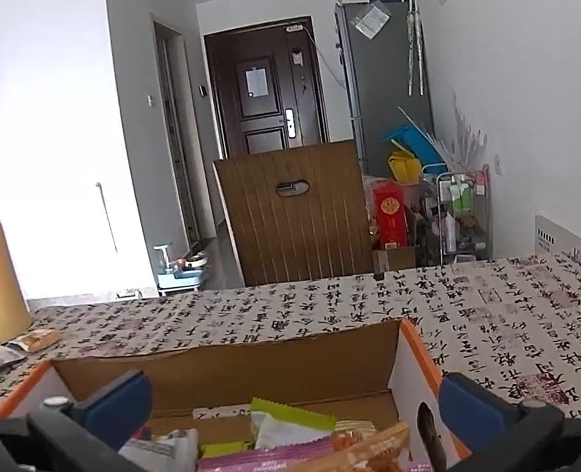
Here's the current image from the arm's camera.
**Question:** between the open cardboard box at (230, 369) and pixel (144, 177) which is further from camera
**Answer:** Pixel (144, 177) is further.

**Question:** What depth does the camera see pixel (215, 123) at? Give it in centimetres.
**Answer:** About 479.5 cm.

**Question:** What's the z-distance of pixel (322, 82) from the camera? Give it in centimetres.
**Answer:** It's about 457.8 cm away.

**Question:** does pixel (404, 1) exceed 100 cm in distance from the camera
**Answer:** Yes

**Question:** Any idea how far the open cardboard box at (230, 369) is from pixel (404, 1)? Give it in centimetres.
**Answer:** Just about 306.2 cm.

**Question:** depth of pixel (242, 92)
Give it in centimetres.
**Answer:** 472.4 cm, roughly.

